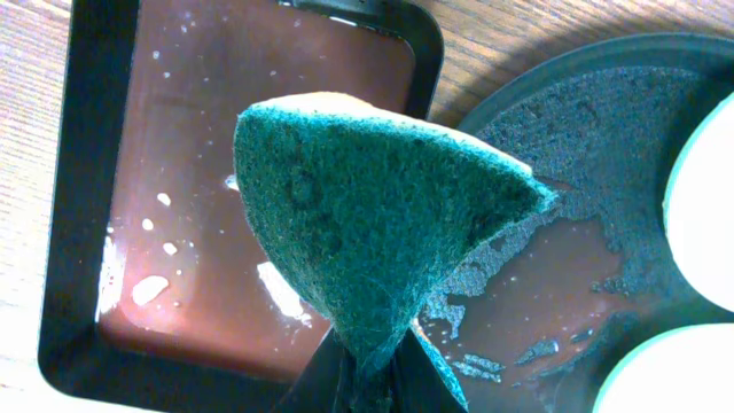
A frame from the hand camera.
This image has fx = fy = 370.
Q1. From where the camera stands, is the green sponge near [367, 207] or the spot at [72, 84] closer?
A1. The green sponge near [367, 207].

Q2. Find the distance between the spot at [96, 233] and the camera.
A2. 23.9 cm.

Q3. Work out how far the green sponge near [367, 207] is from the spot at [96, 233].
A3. 24.7 cm.

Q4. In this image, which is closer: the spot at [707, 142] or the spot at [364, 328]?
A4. The spot at [364, 328].

